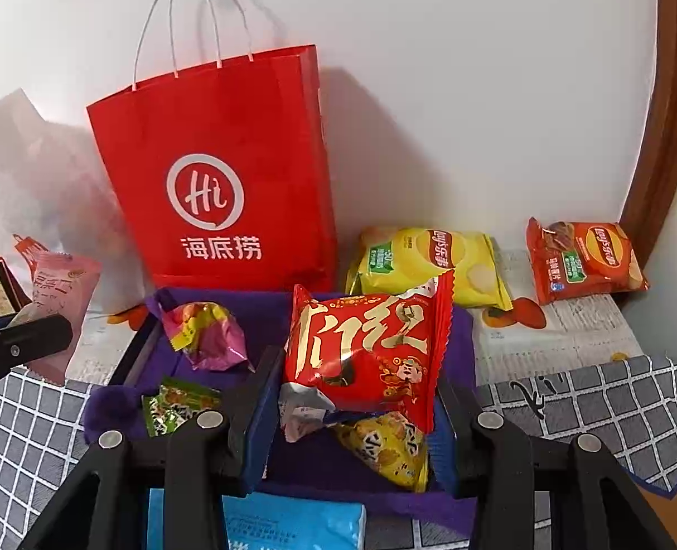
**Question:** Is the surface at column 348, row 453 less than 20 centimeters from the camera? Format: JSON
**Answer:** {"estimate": false}

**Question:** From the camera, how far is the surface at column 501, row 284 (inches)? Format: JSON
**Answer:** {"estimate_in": 14.5}

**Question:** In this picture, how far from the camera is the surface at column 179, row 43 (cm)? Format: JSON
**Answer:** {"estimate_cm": 29.4}

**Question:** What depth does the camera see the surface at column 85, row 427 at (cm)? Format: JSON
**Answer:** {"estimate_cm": 23.3}

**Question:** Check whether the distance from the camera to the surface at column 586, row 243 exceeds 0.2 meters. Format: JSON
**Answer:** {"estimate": true}

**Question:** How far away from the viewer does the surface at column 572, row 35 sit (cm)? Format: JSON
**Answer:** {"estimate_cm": 25.6}

